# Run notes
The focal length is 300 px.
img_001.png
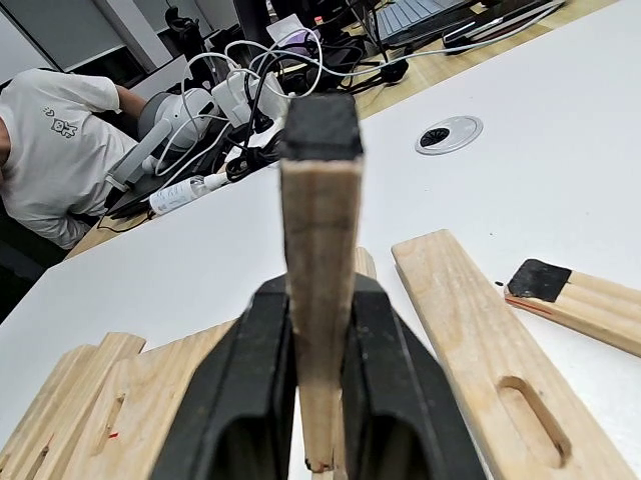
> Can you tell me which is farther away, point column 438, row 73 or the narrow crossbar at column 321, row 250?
point column 438, row 73
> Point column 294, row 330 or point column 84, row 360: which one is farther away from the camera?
point column 84, row 360
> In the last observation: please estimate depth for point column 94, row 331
approx. 13.7 in
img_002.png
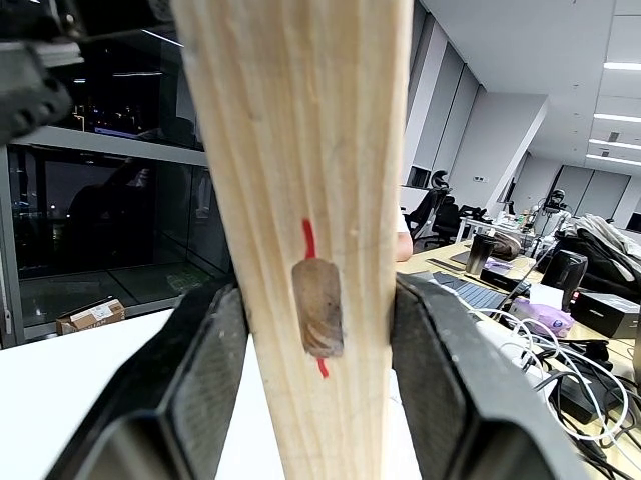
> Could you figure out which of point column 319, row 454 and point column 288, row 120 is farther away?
point column 319, row 454
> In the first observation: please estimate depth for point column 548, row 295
approx. 5.6 in
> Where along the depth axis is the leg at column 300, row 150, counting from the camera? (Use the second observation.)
approx. 2.5 in
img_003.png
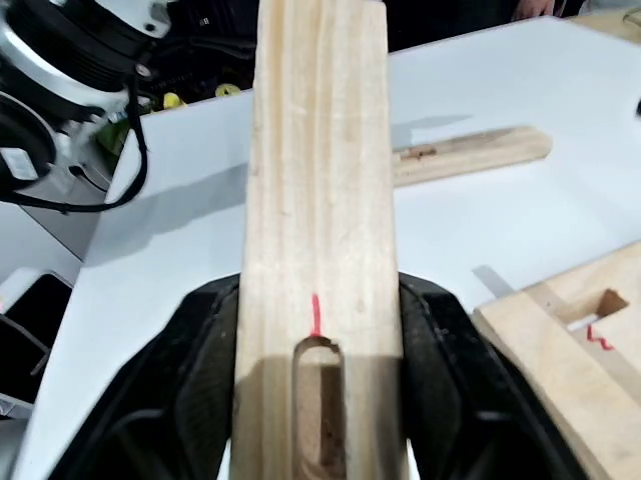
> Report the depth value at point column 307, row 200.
approx. 3.4 in
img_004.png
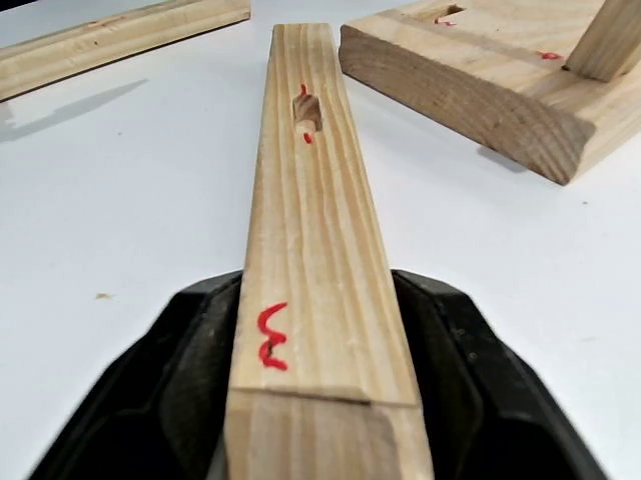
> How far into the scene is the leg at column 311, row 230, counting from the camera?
approx. 3.6 in
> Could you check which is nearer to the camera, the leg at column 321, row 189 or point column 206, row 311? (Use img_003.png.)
point column 206, row 311
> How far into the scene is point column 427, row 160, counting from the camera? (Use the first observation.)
approx. 10.9 in
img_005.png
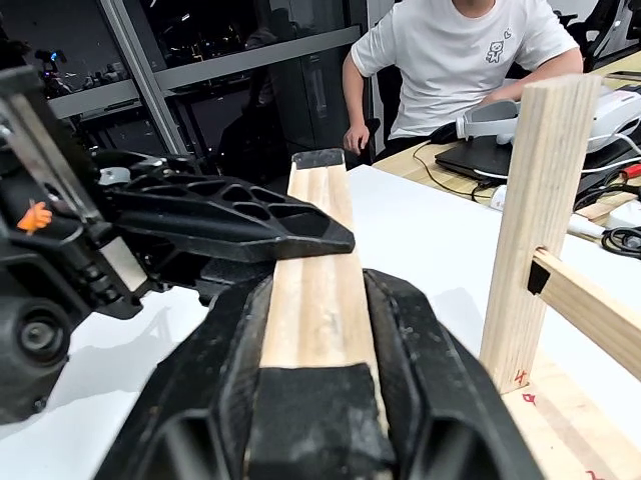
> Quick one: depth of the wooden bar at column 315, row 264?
approx. 4.0 in
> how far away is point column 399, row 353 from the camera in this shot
approx. 2.5 in
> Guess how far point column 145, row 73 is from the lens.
approx. 45.5 in
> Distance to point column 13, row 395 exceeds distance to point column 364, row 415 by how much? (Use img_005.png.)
approx. 1.6 in
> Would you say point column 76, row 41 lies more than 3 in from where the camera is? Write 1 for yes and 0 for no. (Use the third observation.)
1
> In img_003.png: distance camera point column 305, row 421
approx. 2.8 in
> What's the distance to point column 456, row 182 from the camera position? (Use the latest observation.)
approx. 22.9 in
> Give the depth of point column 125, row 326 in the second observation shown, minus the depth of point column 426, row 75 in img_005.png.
-22.3 in
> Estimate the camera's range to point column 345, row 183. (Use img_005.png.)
approx. 6.0 in
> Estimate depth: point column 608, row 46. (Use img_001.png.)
approx. 10.4 in
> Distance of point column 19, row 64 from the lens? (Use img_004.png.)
approx. 7.2 in
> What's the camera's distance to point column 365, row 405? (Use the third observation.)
approx. 2.7 in
